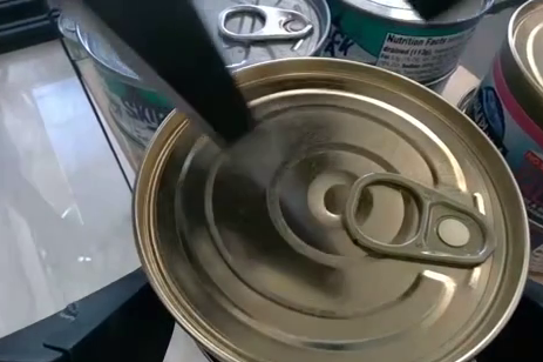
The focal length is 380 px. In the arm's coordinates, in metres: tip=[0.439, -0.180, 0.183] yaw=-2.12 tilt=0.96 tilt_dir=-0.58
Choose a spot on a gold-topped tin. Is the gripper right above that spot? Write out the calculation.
Gold-topped tin: pixel (330, 223)
Going straight down, the gripper lands at: (324, 277)
Offset right in the picture ≈ -0.004 m
Offset up in the picture ≈ -0.003 m
Picture right, in the arm's axes = (cos(yaw), sin(yaw)) = (cos(-2.12), sin(-2.12)) = (-0.522, -0.853)
Picture up, in the arm's axes = (-sin(yaw), cos(yaw)) = (0.853, -0.522)
Move = offset right · picture right + offset up · picture up = -0.004 · (-0.522, -0.853) + (-0.003) · (0.853, -0.522) = (0.000, 0.005) m
Target = tip + move = (0.439, -0.180) + (0.000, 0.005) = (0.439, -0.175) m
Distance to move = √(0.000² + 0.005²) = 0.005 m
Lined up (within 0.02 m)? 0.005 < 0.02, so yes
